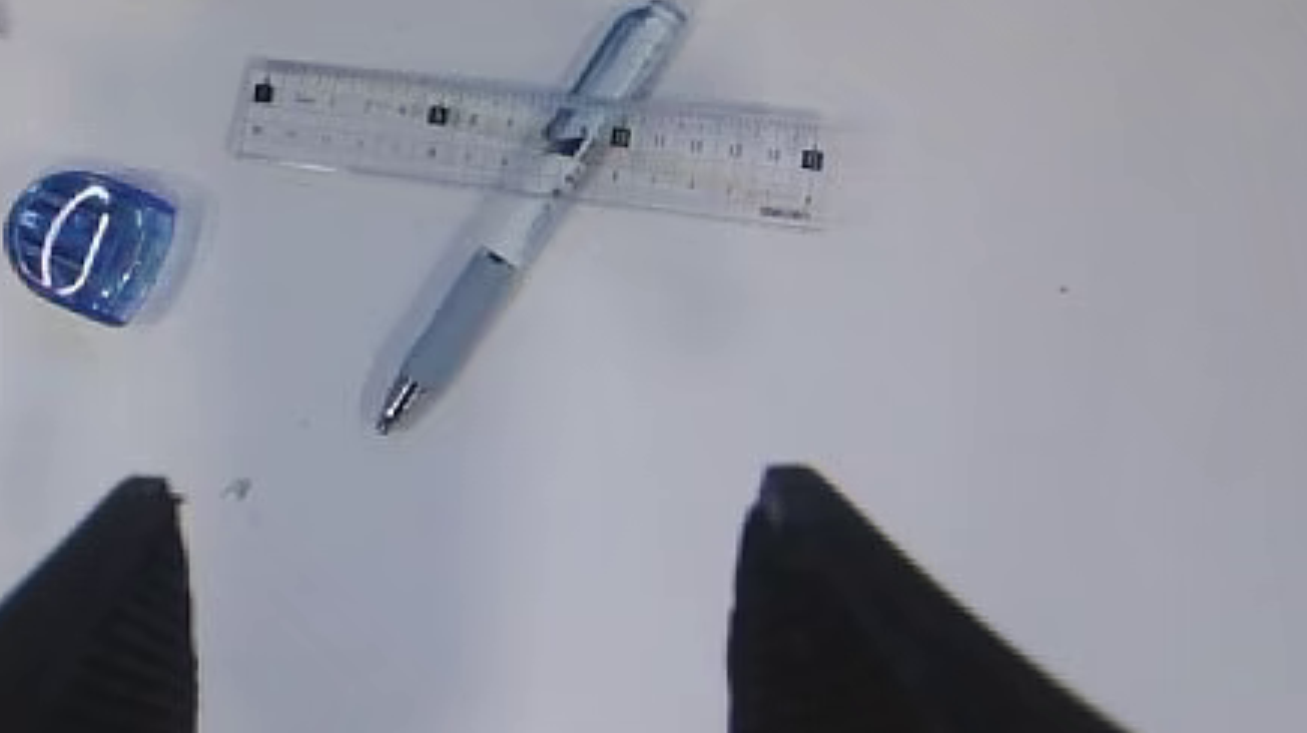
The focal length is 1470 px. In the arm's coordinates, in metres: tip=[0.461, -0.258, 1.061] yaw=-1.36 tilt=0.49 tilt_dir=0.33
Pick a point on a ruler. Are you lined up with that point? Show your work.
Ruler: at (695, 157)
Spot straight below the gripper: (497, 359)
Offset right in the picture ~ 0.053 m
Offset up in the picture ~ 0.054 m
Picture right, in the arm's axes = (cos(yaw), sin(yaw)) = (cos(-1.36), sin(-1.36)) = (0.209, -0.978)
Picture up, in the arm's axes = (-sin(yaw), cos(yaw)) = (0.978, 0.209)
Move = offset right * picture right + offset up * picture up = 0.053 * (0.209, -0.978) + 0.054 * (0.978, 0.209) = (0.064, -0.041) m
Target = tip + move = (0.461, -0.258) + (0.064, -0.041) = (0.525, -0.299) m
Distance to move = sqrt(0.064**2 + (-0.041)**2) = 0.076 m
Lined up (within 0.02 m)? 0.076 >= 0.02, so no
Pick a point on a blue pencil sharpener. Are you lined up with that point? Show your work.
Blue pencil sharpener: at (88, 238)
Spot straight below the gripper: (497, 359)
Offset right in the picture ~ -0.106 m
Offset up in the picture ~ 0.033 m
Picture right, in the arm's axes = (cos(yaw), sin(yaw)) = (cos(-1.36), sin(-1.36)) = (0.209, -0.978)
Picture up, in the arm's axes = (-sin(yaw), cos(yaw)) = (0.978, 0.209)
Move = offset right * picture right + offset up * picture up = -0.106 * (0.209, -0.978) + 0.033 * (0.978, 0.209) = (0.010, 0.111) m
Target = tip + move = (0.461, -0.258) + (0.010, 0.111) = (0.471, -0.147) m
Distance to move = sqrt(0.010**2 + 0.111**2) = 0.111 m
Lined up (within 0.02 m)? 0.111 >= 0.02, so no
